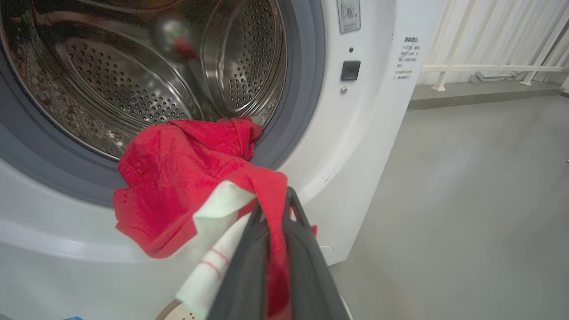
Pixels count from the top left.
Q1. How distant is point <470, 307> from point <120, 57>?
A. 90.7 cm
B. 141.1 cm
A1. A.

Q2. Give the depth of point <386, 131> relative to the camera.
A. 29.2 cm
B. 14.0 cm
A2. A.

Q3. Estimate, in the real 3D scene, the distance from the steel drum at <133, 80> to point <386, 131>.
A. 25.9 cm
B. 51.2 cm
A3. B.

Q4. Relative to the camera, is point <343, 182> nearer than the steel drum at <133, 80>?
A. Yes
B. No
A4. A.

